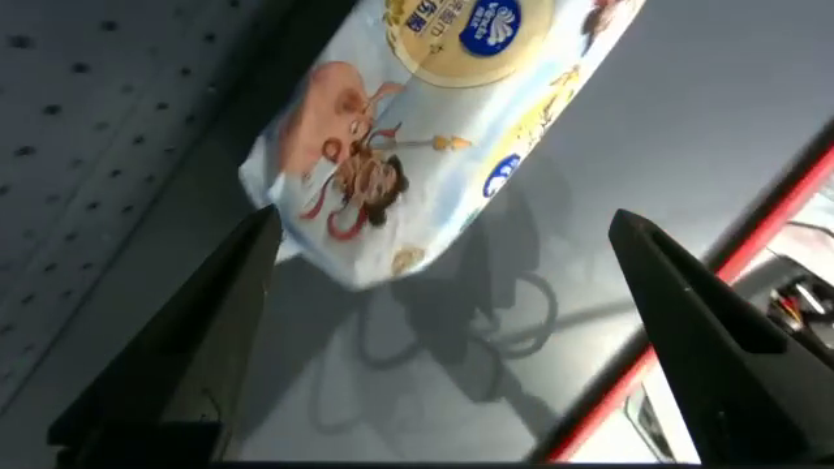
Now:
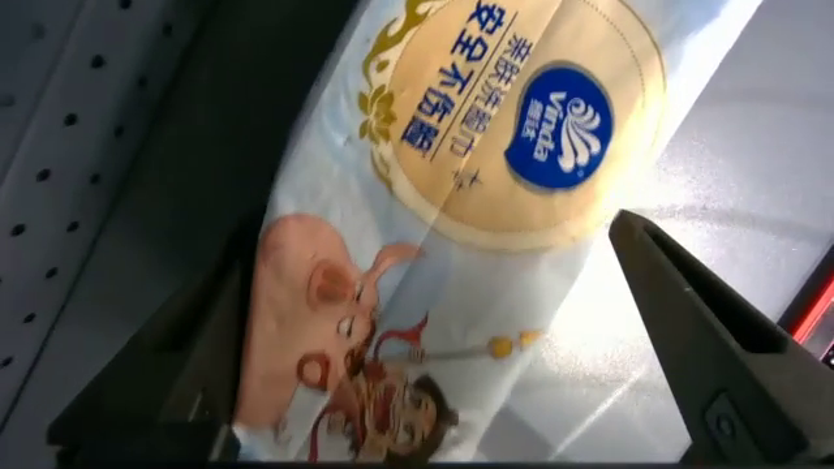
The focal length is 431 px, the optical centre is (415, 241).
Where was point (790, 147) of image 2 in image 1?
[727, 119]
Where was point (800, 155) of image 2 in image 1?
[735, 126]
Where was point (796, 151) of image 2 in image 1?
[732, 123]
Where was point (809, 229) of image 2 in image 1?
[737, 185]
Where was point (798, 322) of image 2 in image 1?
[723, 262]
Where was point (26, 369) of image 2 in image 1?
[136, 222]
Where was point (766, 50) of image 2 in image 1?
[716, 44]
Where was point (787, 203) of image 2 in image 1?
[721, 162]
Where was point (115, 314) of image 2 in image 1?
[202, 193]
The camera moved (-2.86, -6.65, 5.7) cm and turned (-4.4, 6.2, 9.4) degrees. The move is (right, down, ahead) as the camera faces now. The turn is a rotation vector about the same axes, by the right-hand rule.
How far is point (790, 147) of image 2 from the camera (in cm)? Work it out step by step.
In image 1: (727, 119)
Lens distortion: small
Without the rotation = (727, 119) rotated by (4.4, -6.2, -9.4) degrees = (643, 48)
Disparity in x = 643 − 790 = -147 px
Pixels from centre = 643 − 415 = 228 px
Depth = (focal length × move right − pixels from centre × move ahead) / disparity = (431 × (-2.86) − 228 × 5.7) / (-147) = (-1232.66 − 1299.6) / (-147) = -2532.26 / (-147) = 17.2 cm
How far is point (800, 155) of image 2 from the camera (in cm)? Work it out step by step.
In image 1: (735, 126)
Lens distortion: small
Without the rotation = (735, 126) rotated by (4.4, -6.2, -9.4) degrees = (651, 54)
Disparity in x = 651 − 800 = -149 px
Pixels from centre = 651 − 415 = 236 px
Depth = (focal length × move right − pixels from centre × move ahead) / disparity = (431 × (-2.86) − 236 × 5.7) / (-149) = (-1232.66 − 1345.2) / (-149) = -2577.86 / (-149) = 17.3 cm
